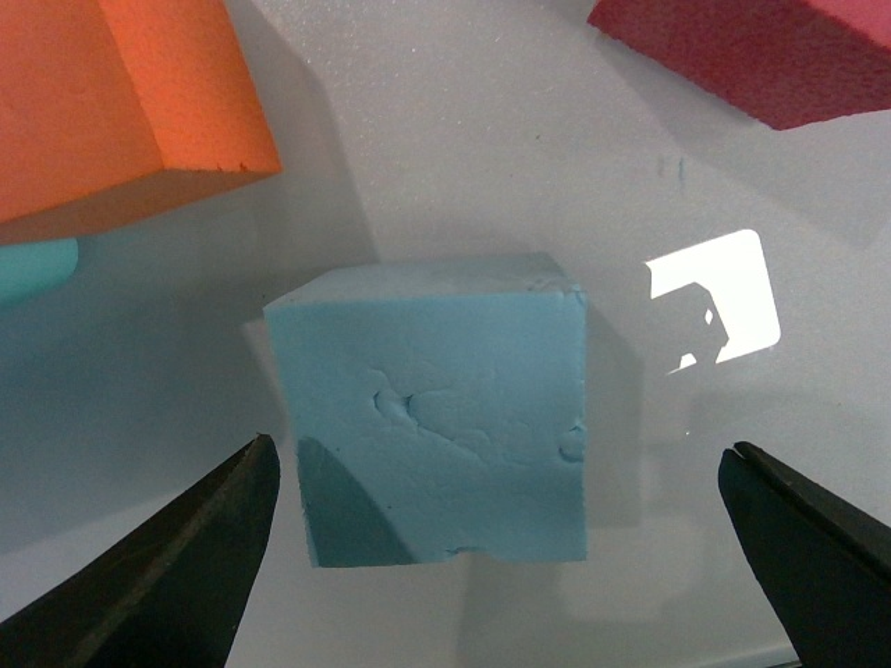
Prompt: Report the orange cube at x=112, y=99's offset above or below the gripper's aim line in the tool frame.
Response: up: 2.3 inches

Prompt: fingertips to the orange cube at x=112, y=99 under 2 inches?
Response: no

